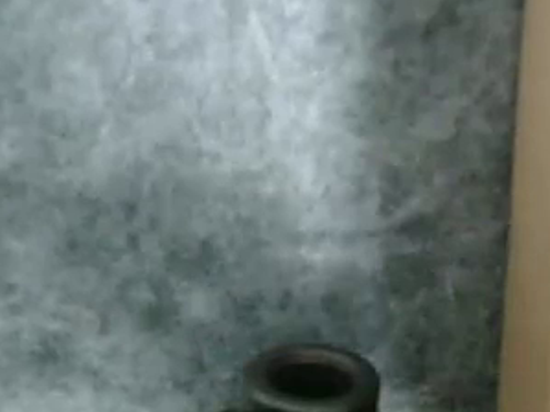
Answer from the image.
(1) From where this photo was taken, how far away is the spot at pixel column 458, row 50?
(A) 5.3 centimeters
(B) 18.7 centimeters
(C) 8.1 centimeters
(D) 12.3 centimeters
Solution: D
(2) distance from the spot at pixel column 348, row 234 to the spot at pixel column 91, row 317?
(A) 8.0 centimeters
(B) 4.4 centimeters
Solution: B
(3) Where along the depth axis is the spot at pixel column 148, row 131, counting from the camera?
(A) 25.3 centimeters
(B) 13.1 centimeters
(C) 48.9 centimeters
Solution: B
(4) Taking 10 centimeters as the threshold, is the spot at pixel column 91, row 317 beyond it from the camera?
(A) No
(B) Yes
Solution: B
